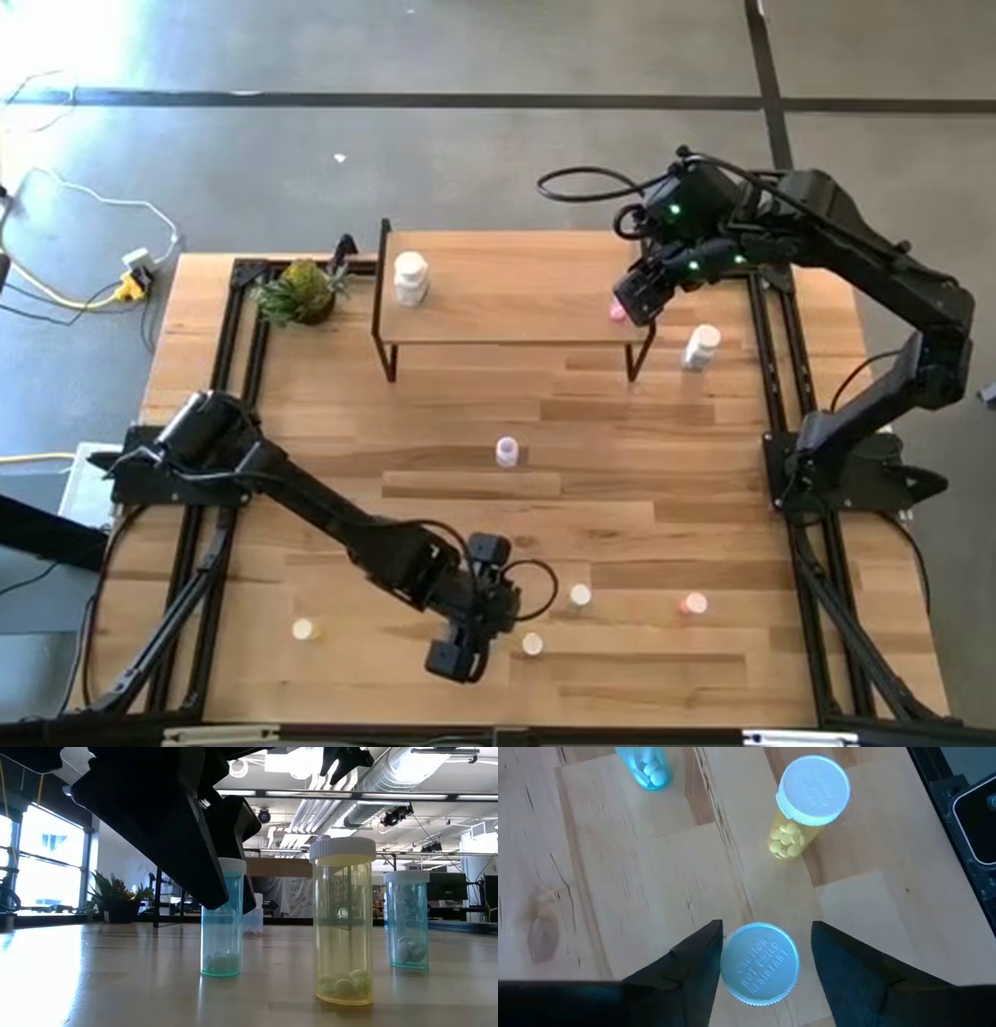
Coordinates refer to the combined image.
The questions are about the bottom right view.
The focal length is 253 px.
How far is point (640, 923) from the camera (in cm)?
14.4
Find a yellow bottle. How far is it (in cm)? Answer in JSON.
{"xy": [802, 813], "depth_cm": 9.3}
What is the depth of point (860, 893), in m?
0.152
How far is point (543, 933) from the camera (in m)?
0.141
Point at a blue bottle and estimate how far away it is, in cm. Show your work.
Position in the image: (759, 964)
Edges: (760, 922), (760, 1006)
Apparent span = 1006 - 922 = 84 px
Real span ≈ 2.7 cm
Depth = focal length * real span / apparent span = 253 * 2.7 / 84 = 8.1 cm
